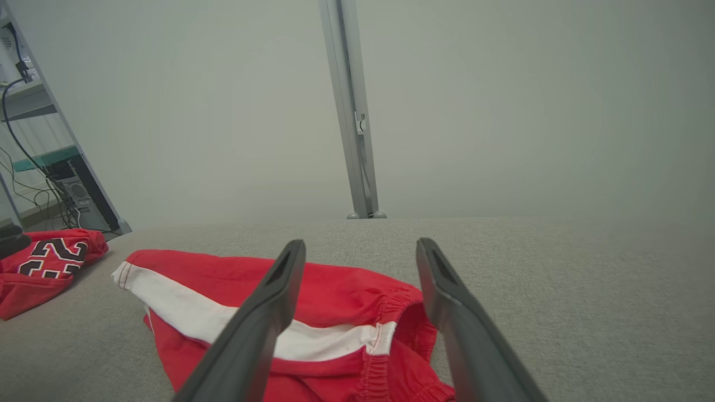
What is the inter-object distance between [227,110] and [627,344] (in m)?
0.863

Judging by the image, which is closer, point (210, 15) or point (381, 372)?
point (381, 372)

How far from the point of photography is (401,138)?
0.662m

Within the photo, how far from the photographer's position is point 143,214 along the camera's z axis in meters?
1.012

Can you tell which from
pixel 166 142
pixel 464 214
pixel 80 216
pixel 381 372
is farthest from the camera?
pixel 80 216

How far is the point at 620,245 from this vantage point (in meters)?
0.315

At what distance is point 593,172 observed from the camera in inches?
22.85

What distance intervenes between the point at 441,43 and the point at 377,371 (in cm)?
61.8

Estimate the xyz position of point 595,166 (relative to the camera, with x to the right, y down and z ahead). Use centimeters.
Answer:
(51.5, -12.6, 57.4)

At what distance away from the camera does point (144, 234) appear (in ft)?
1.847

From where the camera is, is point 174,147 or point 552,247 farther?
point 174,147

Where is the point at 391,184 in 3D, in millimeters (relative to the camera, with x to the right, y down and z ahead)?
(94, -105, 726)

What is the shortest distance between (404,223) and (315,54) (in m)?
0.449

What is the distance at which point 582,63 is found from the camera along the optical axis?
498 millimetres

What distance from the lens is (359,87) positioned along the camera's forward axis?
63.2cm

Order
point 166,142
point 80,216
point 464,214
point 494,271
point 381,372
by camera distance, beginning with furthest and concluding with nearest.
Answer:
point 80,216 → point 166,142 → point 464,214 → point 494,271 → point 381,372

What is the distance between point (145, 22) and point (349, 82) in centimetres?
54.7

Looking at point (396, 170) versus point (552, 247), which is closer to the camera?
point (552, 247)

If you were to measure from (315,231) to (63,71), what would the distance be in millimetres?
1016

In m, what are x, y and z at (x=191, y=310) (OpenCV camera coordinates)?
(-0.147, 0.077, 0.244)

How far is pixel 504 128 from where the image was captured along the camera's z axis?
23.25 inches

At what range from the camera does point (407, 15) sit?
1.771ft

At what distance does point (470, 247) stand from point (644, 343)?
0.176 meters
